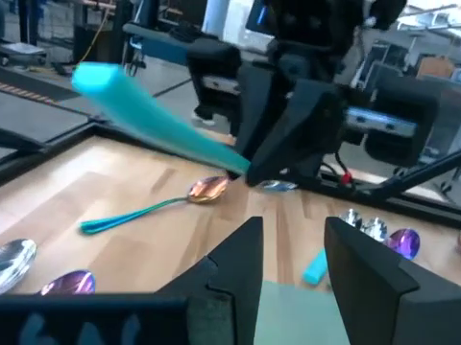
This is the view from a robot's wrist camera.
forward gap from fingertips along the approach axis to the light blue handle near (314, 273) (mm) ... 188
distance from fingertips to the teal handle near (92, 226) (mm) ... 284
the teal-handled spoon near (207, 190) ahead of fingertips along the approach axis (mm) ... 305
the teal-handled spoon near (207, 190) left/right of gripper ... left
